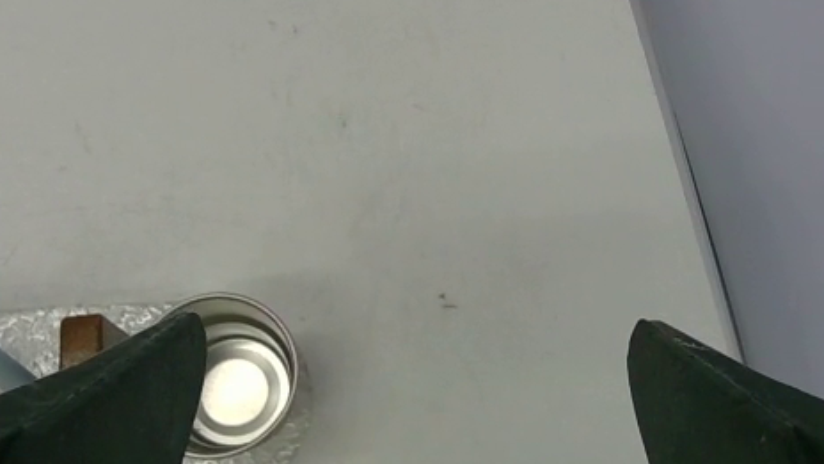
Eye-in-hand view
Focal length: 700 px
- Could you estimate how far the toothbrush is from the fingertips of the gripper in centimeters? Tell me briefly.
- 28.0 cm in a straight line.
